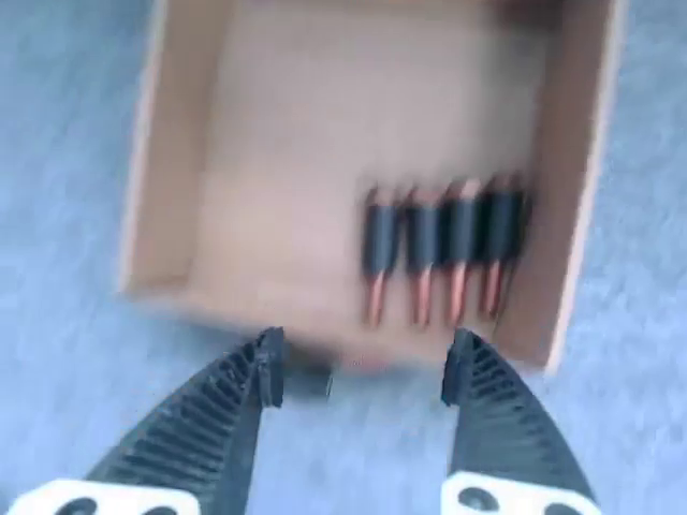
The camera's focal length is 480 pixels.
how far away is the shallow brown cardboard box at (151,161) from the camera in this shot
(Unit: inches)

Estimated at 8.2 inches.

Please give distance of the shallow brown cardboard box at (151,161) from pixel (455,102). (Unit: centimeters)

That's roughly 14.8 centimeters.

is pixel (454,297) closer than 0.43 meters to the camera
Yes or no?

yes

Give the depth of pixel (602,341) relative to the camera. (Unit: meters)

0.241 meters, roughly.

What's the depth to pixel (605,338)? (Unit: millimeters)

240 millimeters or so.

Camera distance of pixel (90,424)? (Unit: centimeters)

About 28.6 centimeters from the camera.

